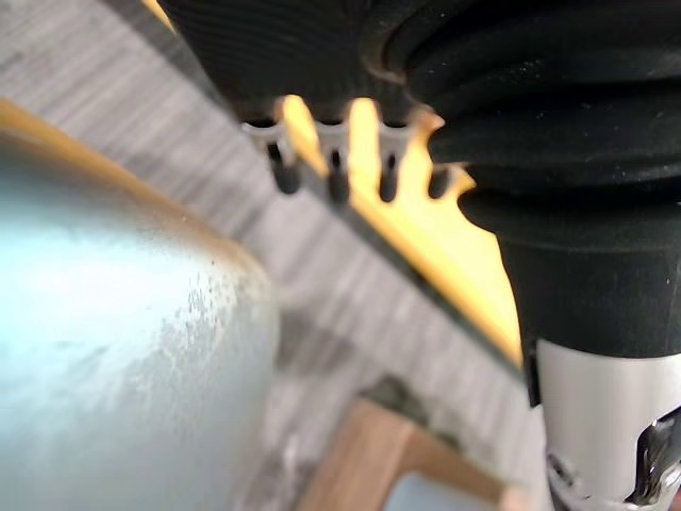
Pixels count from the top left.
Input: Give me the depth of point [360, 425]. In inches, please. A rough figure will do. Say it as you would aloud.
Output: Twenty-three inches.
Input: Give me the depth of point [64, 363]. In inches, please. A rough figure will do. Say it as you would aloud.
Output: Three inches.
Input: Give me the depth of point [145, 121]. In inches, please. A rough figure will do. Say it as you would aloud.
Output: Twenty inches.
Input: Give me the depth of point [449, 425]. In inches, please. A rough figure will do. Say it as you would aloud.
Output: Thirty inches.
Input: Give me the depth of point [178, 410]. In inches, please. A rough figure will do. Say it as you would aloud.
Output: Three inches.
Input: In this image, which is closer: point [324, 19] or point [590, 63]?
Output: Point [590, 63].
